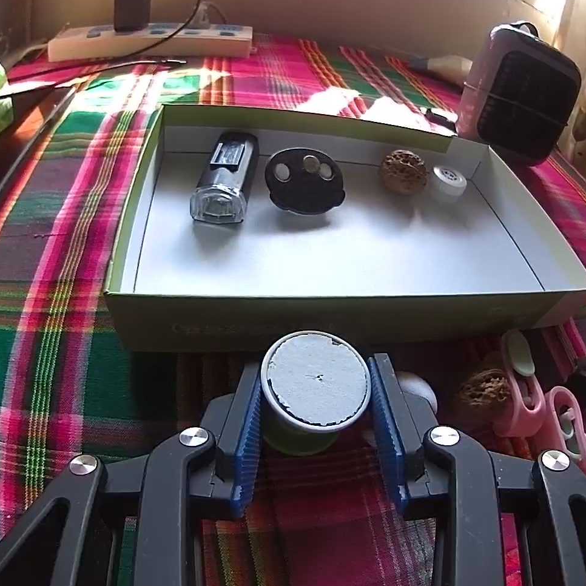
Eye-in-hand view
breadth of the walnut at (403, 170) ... 3.1 centimeters
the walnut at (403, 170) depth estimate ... 22.6 centimeters
